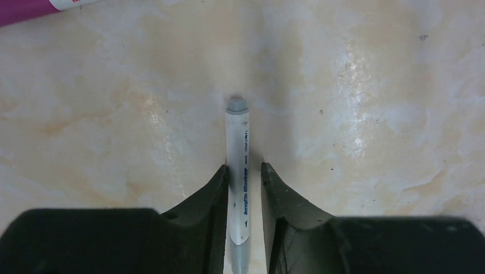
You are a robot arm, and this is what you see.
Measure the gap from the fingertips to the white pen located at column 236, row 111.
Looks like 0.036 m.
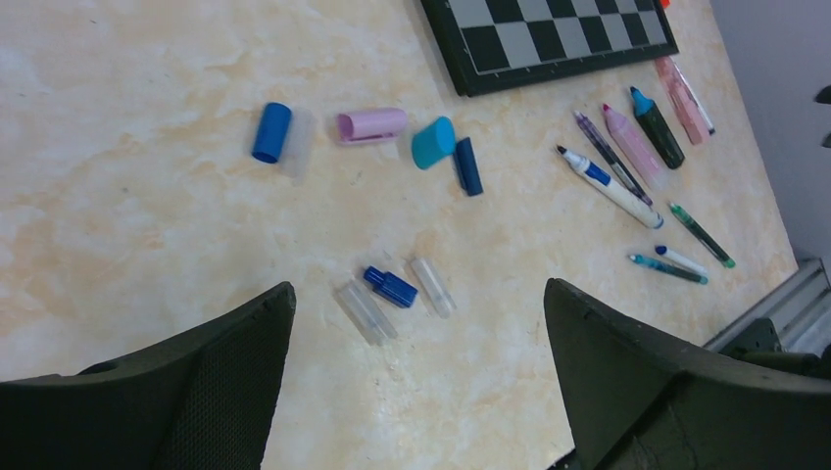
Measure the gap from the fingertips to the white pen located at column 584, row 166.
Looks like 0.260 m.
